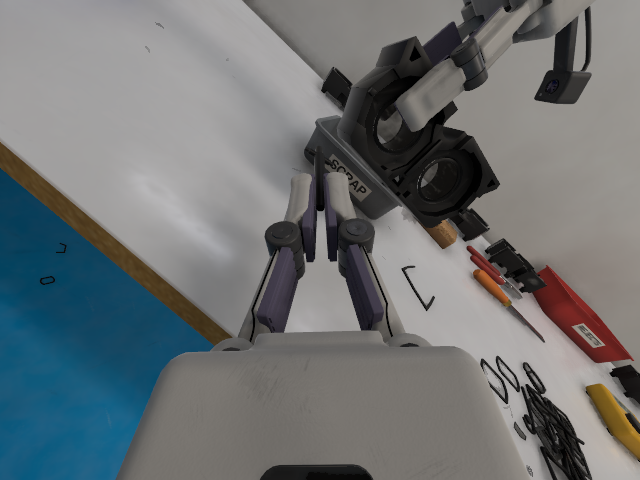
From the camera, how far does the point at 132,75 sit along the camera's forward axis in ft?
0.753

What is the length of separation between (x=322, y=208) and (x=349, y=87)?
26.95 inches

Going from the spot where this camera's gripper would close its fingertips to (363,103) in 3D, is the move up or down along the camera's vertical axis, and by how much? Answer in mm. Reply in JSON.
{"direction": "up", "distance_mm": 79}

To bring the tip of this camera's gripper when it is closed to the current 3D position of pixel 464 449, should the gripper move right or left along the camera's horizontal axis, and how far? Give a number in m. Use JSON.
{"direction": "right", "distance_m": 0.024}

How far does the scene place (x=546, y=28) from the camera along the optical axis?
0.163 metres

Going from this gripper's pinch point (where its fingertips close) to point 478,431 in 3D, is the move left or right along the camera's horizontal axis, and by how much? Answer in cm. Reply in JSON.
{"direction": "right", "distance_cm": 2.7}

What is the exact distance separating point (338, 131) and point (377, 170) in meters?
0.052

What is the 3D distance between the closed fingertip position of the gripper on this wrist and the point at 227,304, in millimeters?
83

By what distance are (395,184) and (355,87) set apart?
8.5cm

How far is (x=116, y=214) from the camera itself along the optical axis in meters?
0.146

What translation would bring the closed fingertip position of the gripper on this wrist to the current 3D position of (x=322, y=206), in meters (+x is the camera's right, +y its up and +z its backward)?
(0.001, -0.001, 0.006)

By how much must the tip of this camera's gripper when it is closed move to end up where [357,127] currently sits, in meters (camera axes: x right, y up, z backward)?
(0.027, 0.064, -0.048)

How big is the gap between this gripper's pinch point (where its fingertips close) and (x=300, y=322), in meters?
0.090

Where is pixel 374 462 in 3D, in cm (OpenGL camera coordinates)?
(0.9, -3.7, -4.1)

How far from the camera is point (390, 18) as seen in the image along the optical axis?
0.662 m

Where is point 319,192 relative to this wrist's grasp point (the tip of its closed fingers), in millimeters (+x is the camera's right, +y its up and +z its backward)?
(0, 8, -1)

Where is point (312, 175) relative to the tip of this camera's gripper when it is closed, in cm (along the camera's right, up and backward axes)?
(-0.4, 1.7, 0.0)

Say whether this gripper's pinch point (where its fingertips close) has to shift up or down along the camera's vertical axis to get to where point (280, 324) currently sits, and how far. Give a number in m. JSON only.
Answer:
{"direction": "down", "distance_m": 0.048}

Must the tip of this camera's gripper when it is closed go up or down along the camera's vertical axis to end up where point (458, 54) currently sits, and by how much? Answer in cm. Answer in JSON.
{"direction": "up", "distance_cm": 9.7}

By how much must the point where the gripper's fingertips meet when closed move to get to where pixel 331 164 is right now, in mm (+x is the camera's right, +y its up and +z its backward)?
(8, 34, -39)
